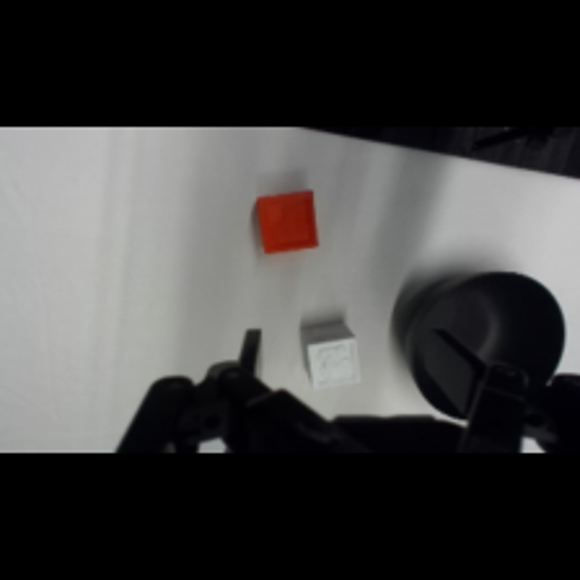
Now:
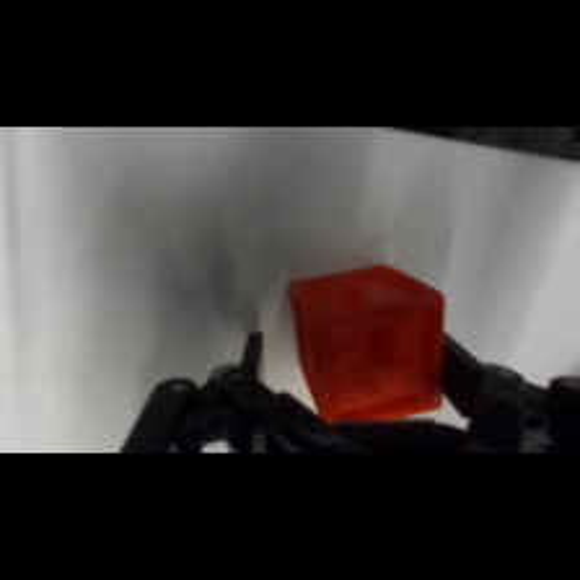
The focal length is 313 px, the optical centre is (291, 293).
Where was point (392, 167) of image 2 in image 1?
[308, 146]
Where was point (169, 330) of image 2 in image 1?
[205, 217]
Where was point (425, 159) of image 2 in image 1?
[324, 143]
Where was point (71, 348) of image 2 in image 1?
[162, 222]
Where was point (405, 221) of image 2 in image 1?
[316, 172]
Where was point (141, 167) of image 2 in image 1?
[199, 142]
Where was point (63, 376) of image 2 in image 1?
[156, 236]
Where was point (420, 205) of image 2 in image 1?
[323, 165]
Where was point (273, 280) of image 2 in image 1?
[253, 197]
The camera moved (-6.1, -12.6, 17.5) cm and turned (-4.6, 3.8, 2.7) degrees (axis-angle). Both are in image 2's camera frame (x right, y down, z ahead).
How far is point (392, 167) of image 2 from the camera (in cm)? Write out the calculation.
In image 1: (308, 146)
Lens distortion: small
Without the rotation = (308, 146) rotated by (4.6, -3.8, -2.7) degrees = (280, 114)
Parallax in x = 280 − 392 = -112 px
Pixels from centre = 280 − 291 = -11 px
Depth = (focal length × move right − pixels from centre × move ahead) / parallax = (313 × (-6.1) − (-11) × 17.5) / (-112) = (-1909.3 − (-192.5)) / (-112) = -1716.8 / (-112) = 15.3 cm
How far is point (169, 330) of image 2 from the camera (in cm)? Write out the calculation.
In image 1: (205, 217)
Lens distortion: small
Without the rotation = (205, 217) rotated by (4.6, -3.8, -2.7) degrees = (176, 193)
Parallax in y = 193 − 330 = -137 px
Pixels from centre = 193 − 293 = -100 px
Depth = (focal length × move down − pixels from centre × move ahead) / parallax = (313 × (-12.6) − (-100) × 17.5) / (-137) = (-3943.8 − (-1750)) / (-137) = -2193.8 / (-137) = 16.0 cm
